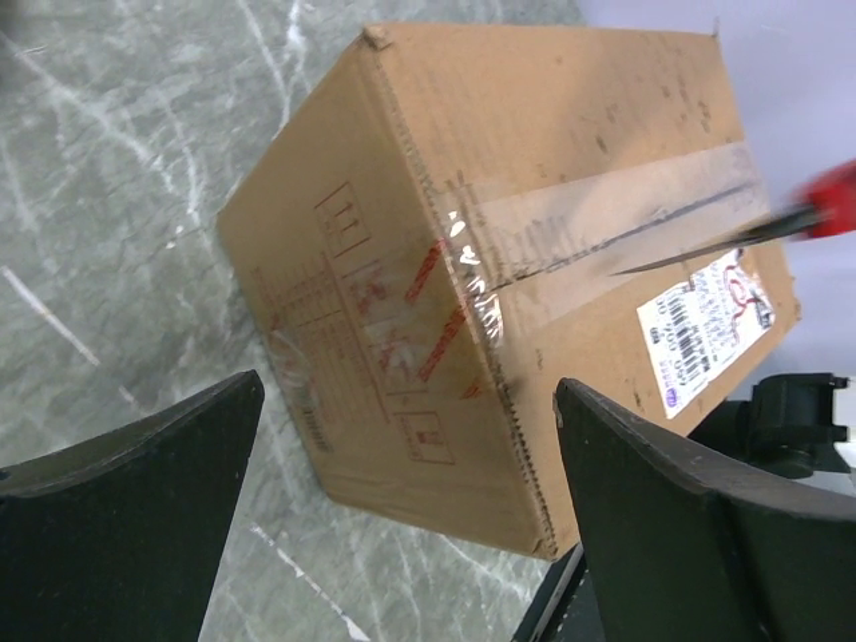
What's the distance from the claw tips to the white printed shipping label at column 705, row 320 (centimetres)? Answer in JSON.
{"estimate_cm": 17.3}
